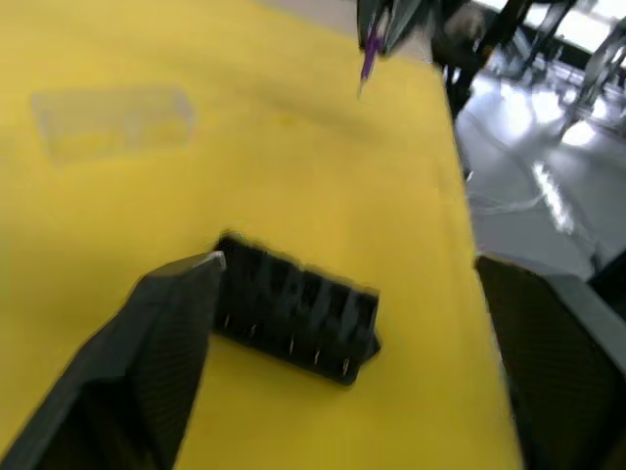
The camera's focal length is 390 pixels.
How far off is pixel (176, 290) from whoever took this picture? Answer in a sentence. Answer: The camera is 2.8 inches from pixel (176, 290).
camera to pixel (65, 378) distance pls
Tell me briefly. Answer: Around 2.3 inches.
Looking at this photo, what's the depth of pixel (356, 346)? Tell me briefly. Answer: 6.7 inches from the camera.
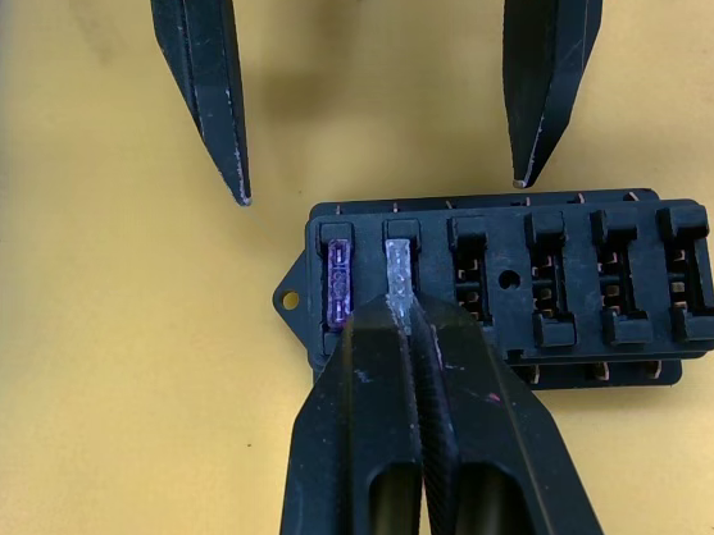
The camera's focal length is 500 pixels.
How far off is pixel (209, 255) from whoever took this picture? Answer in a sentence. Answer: The camera is 5.5 inches from pixel (209, 255).
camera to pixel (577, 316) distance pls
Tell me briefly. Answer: Around 4.2 inches.
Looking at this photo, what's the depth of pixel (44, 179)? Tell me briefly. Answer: 5.9 inches from the camera.
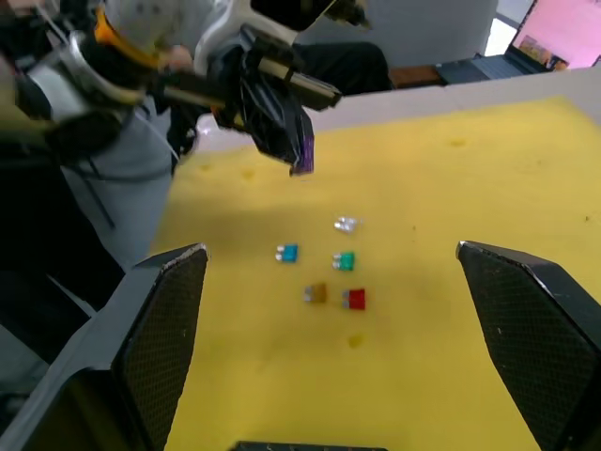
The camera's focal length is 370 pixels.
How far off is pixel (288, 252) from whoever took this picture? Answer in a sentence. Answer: The camera is 13.6 inches from pixel (288, 252).
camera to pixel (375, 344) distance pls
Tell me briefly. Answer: Around 10.7 inches.
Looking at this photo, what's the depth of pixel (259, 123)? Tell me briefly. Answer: 8.4 inches from the camera.
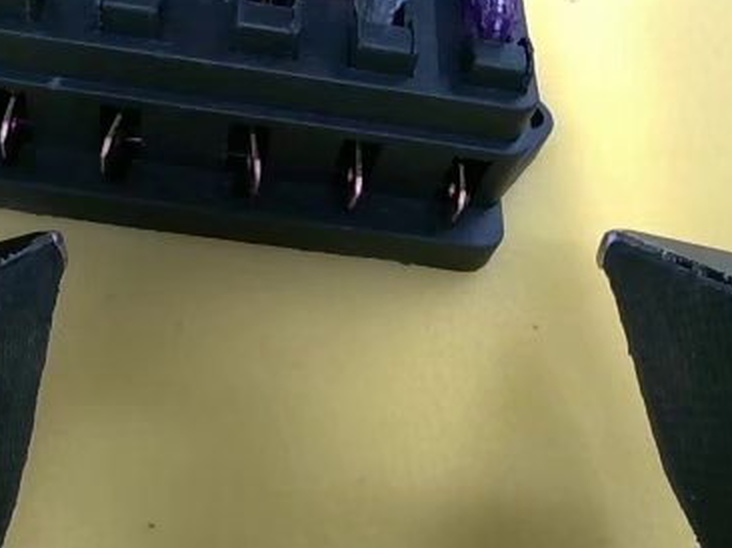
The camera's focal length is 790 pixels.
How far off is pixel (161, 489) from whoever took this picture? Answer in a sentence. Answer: The camera is 3.7 inches from pixel (161, 489).
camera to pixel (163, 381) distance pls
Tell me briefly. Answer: Around 4.0 inches.
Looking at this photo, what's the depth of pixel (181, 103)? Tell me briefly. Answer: 3.8 inches from the camera.
